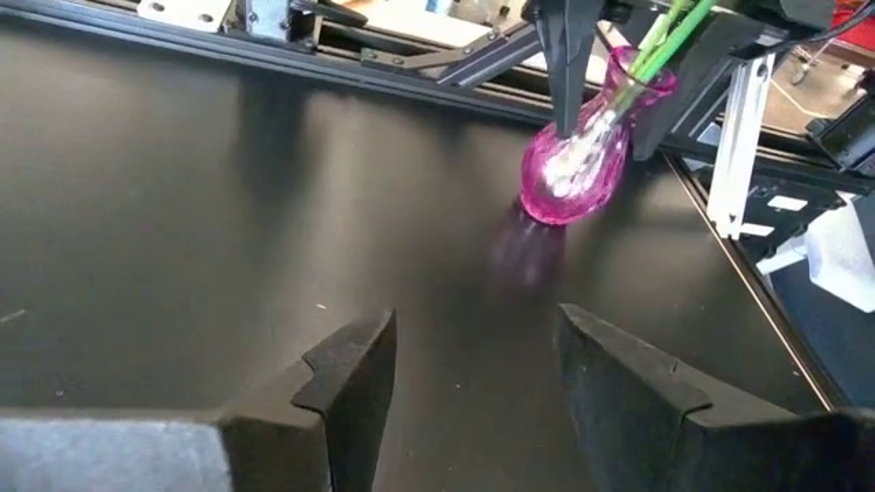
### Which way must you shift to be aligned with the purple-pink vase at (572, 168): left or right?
Right

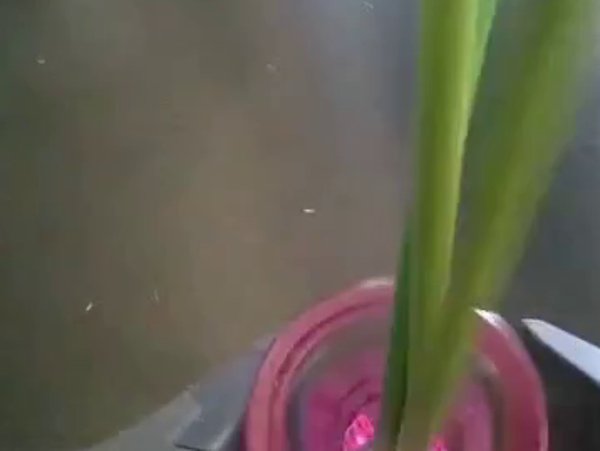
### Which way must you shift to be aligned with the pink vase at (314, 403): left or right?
Left

